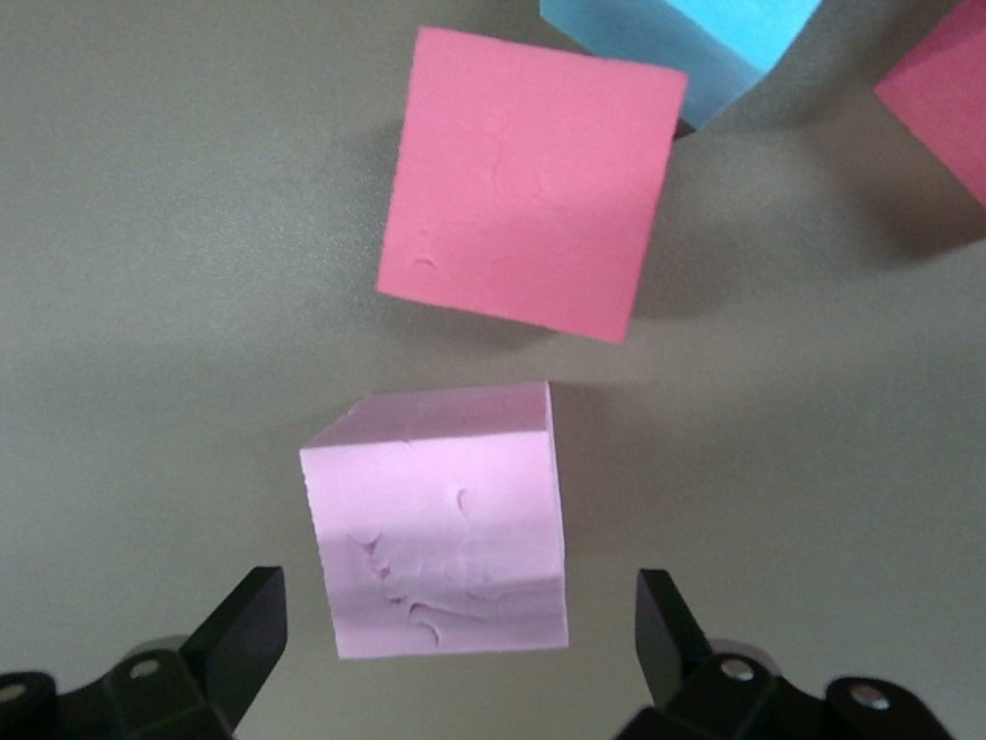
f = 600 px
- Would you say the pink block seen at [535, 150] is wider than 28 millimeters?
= Yes.
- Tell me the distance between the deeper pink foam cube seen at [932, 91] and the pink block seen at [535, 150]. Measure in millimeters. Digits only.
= 113
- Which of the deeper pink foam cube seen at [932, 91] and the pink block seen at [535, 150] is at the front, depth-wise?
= pink block
